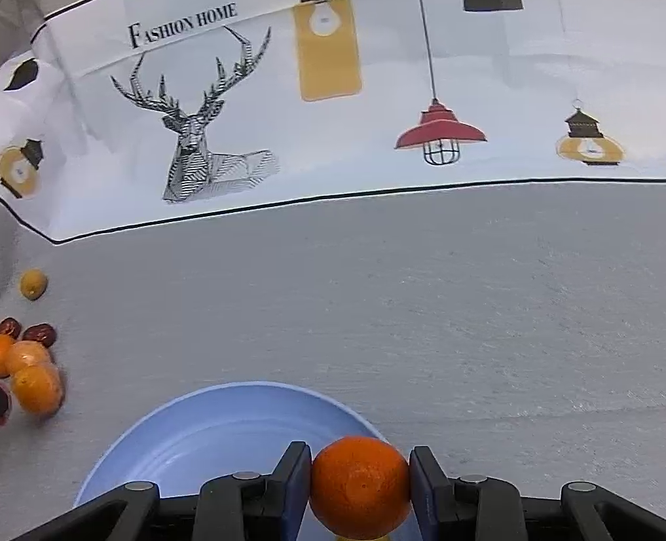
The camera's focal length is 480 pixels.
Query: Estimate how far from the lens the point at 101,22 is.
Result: about 48.2 cm
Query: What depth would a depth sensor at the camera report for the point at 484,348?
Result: about 27.9 cm
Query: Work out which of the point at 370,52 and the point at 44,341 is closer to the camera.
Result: the point at 44,341
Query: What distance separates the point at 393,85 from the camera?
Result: about 45.3 cm
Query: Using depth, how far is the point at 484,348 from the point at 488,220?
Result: about 11.7 cm
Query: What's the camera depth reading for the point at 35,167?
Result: about 48.1 cm
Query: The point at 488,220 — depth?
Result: about 35.6 cm
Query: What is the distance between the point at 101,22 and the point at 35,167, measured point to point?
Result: about 18.5 cm
